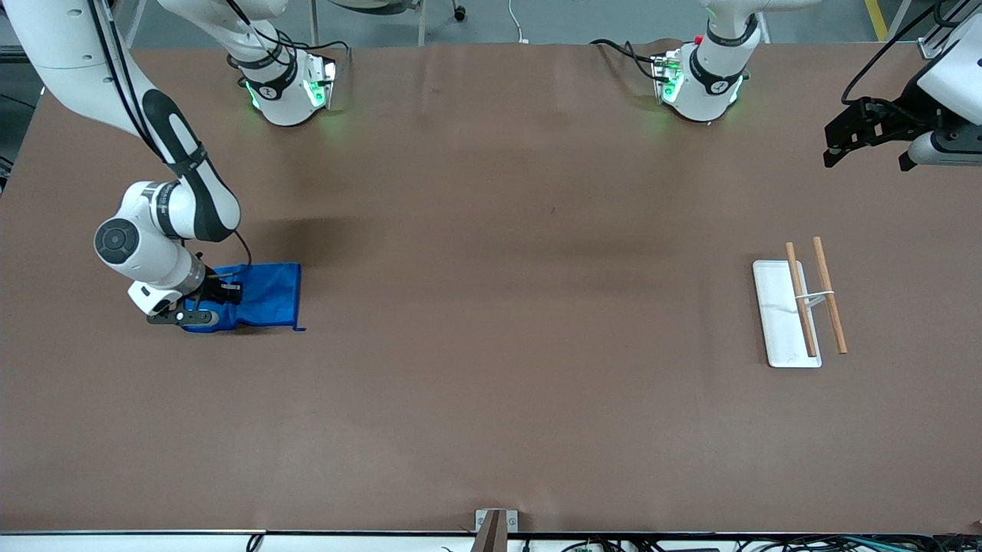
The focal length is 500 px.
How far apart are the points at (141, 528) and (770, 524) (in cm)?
121.5
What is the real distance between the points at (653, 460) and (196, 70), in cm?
151.0
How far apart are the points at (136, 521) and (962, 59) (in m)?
1.399
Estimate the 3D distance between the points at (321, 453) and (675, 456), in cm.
71.7
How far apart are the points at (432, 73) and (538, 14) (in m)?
1.457
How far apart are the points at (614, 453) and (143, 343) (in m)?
1.045
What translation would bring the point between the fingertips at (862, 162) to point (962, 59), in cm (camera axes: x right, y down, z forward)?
-6.2, -4.4, -19.9
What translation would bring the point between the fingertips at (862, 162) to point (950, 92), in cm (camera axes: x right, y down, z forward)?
-7.2, -1.6, -20.0
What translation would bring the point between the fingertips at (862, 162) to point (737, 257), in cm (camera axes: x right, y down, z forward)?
10.0, 9.9, 52.3
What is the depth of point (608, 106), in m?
1.307
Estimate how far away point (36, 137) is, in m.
1.301
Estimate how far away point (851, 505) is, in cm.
96.2
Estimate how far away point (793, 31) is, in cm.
247.6
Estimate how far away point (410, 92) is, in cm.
133.5
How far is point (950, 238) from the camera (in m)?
1.157
